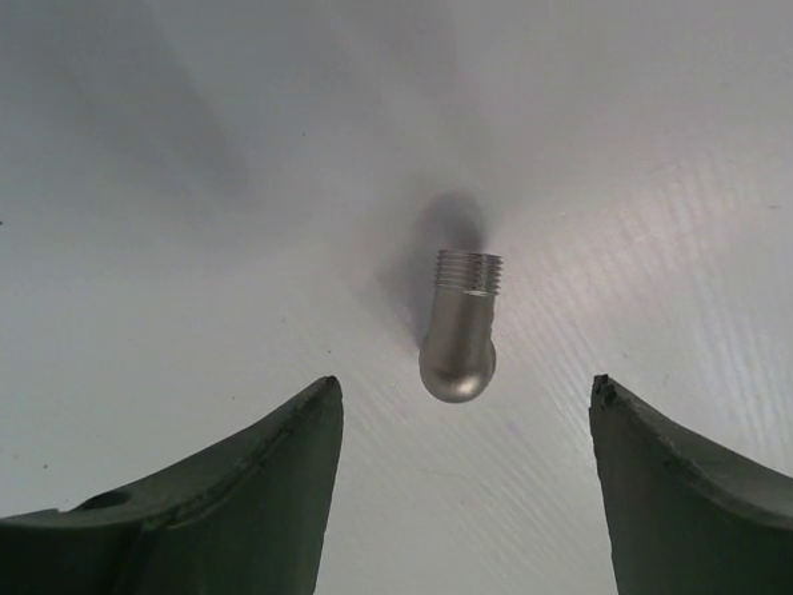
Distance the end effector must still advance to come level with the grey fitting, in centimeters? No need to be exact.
2 cm
